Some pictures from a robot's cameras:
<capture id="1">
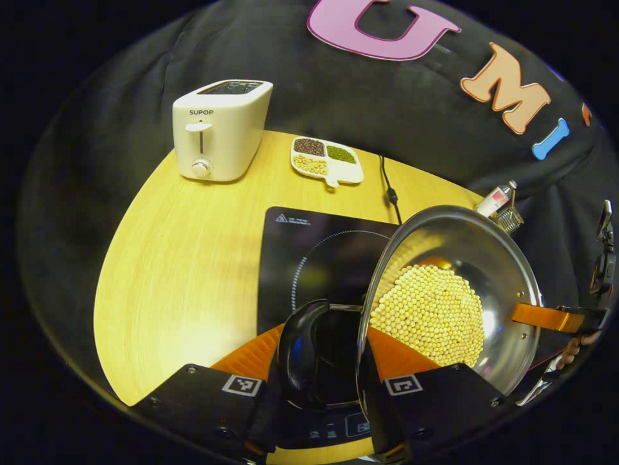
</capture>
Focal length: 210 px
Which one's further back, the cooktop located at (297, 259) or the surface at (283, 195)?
The surface at (283, 195)

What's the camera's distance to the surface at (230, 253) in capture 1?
23.8 cm

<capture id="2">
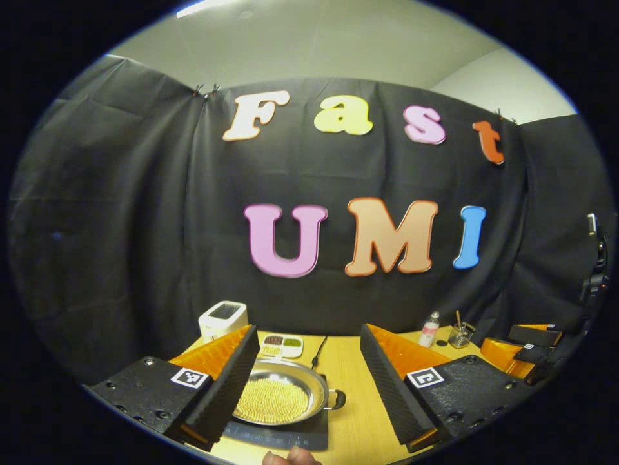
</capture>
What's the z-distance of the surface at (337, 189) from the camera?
71.0 cm

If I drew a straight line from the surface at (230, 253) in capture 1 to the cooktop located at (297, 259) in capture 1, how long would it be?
8.7 cm

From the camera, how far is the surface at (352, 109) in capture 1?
39.7 cm

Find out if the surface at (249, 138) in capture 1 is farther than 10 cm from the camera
Yes

